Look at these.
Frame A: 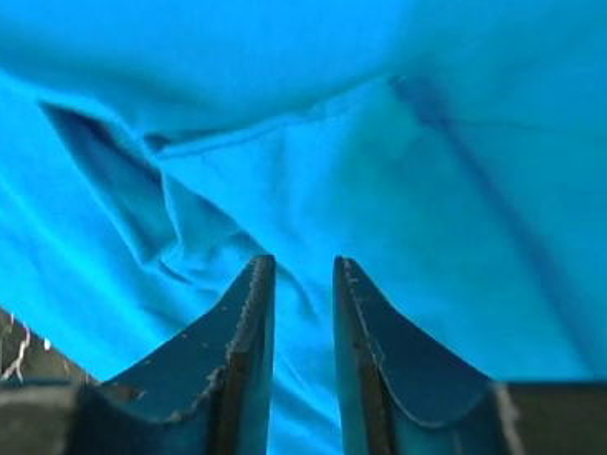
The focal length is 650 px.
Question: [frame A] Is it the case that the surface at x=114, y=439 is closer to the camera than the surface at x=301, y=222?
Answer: Yes.

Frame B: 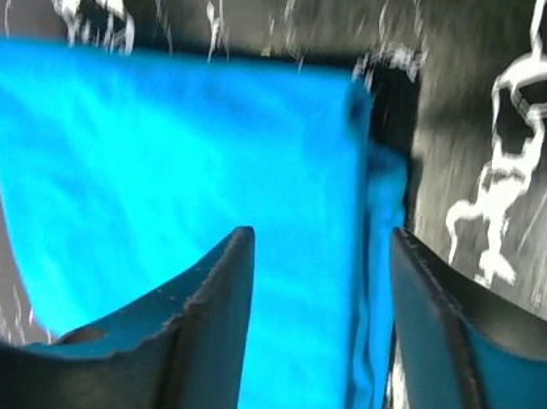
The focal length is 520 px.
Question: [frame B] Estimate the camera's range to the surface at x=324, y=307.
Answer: 0.208 m.

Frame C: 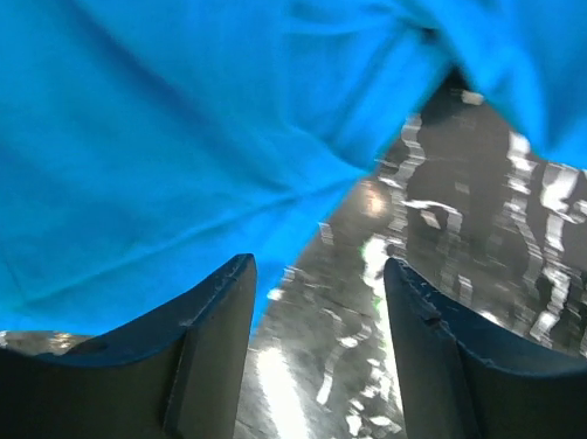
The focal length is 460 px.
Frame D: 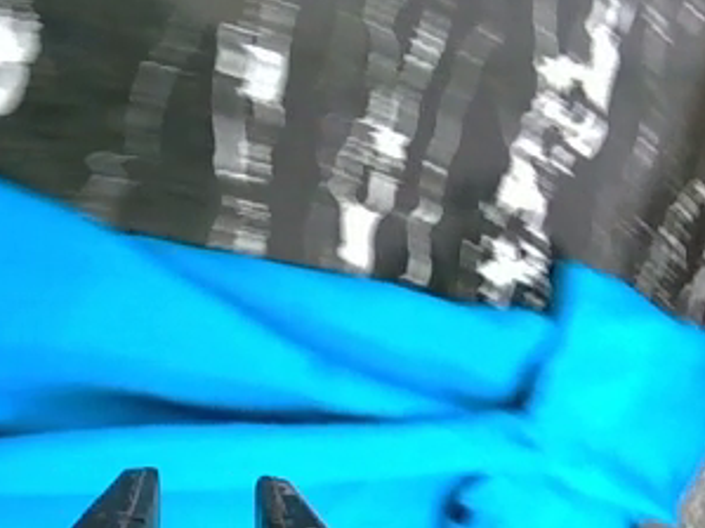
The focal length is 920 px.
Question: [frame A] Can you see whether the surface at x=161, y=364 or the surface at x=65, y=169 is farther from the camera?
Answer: The surface at x=65, y=169.

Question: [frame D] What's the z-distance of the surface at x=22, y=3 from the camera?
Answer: 0.219 m.

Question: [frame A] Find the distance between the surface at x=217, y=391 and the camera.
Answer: 0.084 m.

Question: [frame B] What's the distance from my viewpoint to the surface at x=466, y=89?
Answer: 0.164 m.

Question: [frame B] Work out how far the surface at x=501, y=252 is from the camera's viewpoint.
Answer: 0.180 m.

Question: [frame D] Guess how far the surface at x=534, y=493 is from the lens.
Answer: 0.448 m.

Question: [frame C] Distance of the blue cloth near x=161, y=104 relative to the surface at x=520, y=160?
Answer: 0.198 m.

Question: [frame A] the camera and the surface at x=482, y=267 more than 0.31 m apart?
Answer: No.

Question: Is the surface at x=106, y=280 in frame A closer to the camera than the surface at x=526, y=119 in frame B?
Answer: No.

